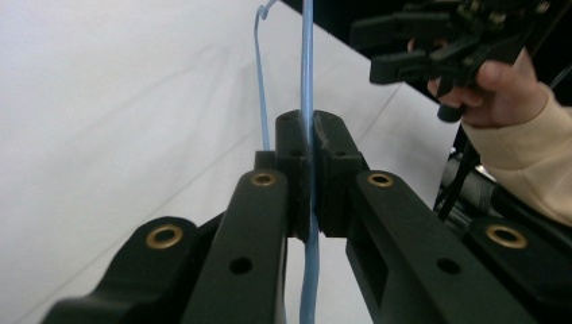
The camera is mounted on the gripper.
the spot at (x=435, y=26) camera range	10 inches
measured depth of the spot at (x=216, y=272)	2 inches
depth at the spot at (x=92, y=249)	8 inches
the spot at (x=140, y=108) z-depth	11 inches
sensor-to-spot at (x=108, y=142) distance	9 inches
